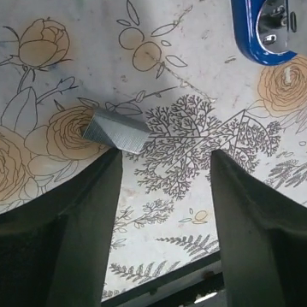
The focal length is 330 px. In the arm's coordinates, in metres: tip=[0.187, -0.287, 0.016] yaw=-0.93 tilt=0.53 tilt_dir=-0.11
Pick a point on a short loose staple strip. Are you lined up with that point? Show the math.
Short loose staple strip: at (115, 133)
Where the gripper would land: (157, 145)
Error right in the image ≈ -0.020 m
Error up in the image ≈ 0.014 m
Image right, in the arm's axes = (cos(yaw), sin(yaw)) = (cos(-0.93), sin(-0.93)) = (0.598, -0.802)
Image up, in the arm's axes = (-sin(yaw), cos(yaw)) = (0.802, 0.598)
Move = error right · image right + error up · image up = -0.020 · (0.598, -0.802) + 0.014 · (0.802, 0.598) = (-0.001, 0.024) m
Target = tip + move = (0.187, -0.287) + (-0.001, 0.024) = (0.186, -0.263) m
Length of the move = √((-0.001)² + 0.024²) = 0.024 m
Lined up (within 0.02 m)? 0.024 ≥ 0.02, so no
